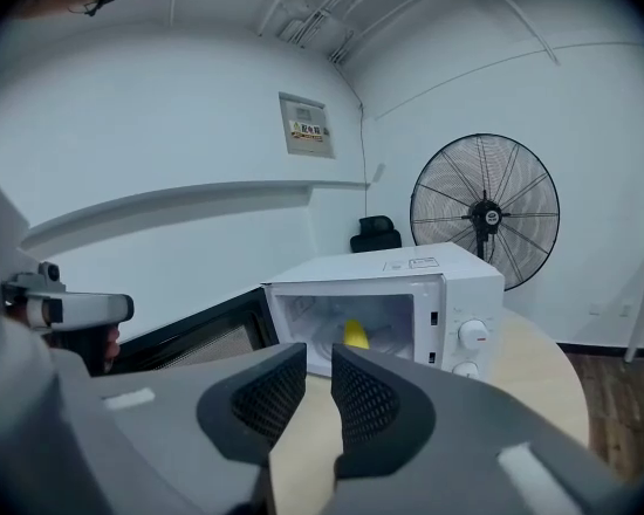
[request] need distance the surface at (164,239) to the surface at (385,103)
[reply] Around 2081 millimeters
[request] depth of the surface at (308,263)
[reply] Around 546 millimeters
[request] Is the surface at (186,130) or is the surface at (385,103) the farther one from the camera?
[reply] The surface at (385,103)
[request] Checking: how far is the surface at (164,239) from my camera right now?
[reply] Around 819 millimeters
